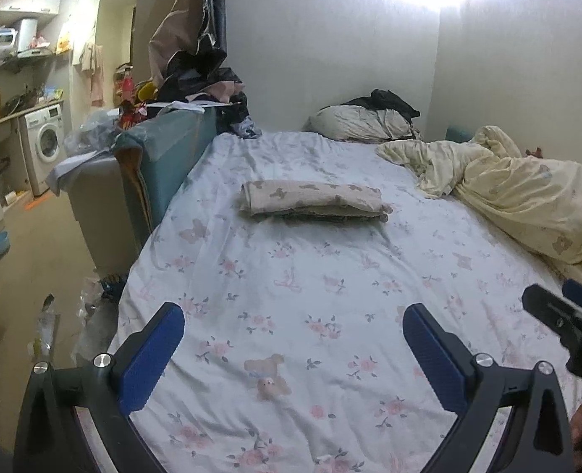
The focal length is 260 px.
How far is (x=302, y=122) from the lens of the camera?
1.57m

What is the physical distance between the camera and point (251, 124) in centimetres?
130.0

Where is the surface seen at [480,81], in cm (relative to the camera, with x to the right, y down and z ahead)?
(112.3, -91.2, 101.4)

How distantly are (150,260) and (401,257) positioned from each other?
507 millimetres

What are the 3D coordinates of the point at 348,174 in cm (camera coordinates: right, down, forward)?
(21.3, -22.9, 92.6)

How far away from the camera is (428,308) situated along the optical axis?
400 mm

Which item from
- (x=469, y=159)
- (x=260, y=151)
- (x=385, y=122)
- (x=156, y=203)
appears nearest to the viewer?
(x=156, y=203)

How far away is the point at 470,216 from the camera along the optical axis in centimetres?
71.6

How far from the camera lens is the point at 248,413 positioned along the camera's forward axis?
240mm

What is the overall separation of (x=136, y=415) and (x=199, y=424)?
0.245ft

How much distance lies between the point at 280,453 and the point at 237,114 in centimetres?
140.7

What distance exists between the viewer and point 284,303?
0.40 meters

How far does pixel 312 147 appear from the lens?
3.969ft

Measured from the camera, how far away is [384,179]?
0.95 meters

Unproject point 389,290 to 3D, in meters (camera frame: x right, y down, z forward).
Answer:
(0.179, 0.099, 0.443)

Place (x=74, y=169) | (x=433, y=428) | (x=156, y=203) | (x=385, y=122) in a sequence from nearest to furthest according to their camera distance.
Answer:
(x=433, y=428) → (x=156, y=203) → (x=74, y=169) → (x=385, y=122)

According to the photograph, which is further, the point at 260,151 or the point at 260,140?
the point at 260,140

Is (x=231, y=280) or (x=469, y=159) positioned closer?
(x=231, y=280)

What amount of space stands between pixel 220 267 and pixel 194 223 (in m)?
0.14

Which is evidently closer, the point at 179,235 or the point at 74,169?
the point at 179,235

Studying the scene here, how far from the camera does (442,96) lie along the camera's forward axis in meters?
1.39

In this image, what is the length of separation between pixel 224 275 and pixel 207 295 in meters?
0.05

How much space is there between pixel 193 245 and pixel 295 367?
0.30m
